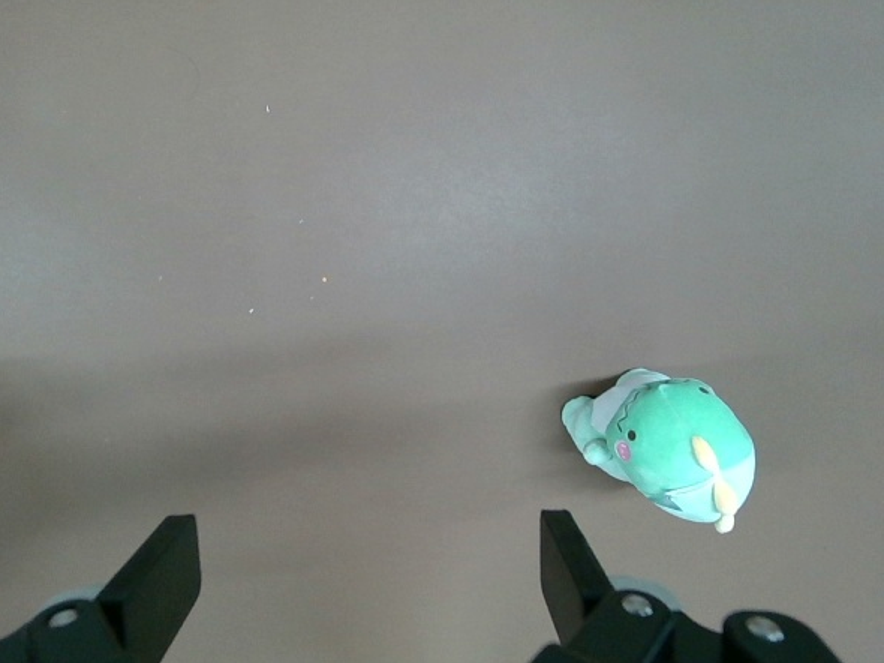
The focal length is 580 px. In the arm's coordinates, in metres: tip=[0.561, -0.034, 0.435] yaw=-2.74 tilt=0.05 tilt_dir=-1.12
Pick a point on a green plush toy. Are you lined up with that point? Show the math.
Green plush toy: at (660, 432)
Where the gripper would land: (394, 339)
Offset right in the image ≈ 0.201 m
Offset up in the image ≈ -0.054 m
Image right, in the arm's axes = (cos(yaw), sin(yaw)) = (cos(-2.74), sin(-2.74)) = (-0.920, -0.391)
Image up, in the arm's axes = (-sin(yaw), cos(yaw)) = (0.391, -0.920)
Move = offset right × image right + offset up × image up = 0.201 × (-0.920, -0.391) + (-0.054) × (0.391, -0.920) = (-0.206, -0.029) m
Target = tip + move = (0.561, -0.034) + (-0.206, -0.029) = (0.355, -0.063) m
Distance to move = √((-0.206)² + (-0.029)²) = 0.208 m
Lined up (within 0.02 m)? 0.208 ≥ 0.02, so no
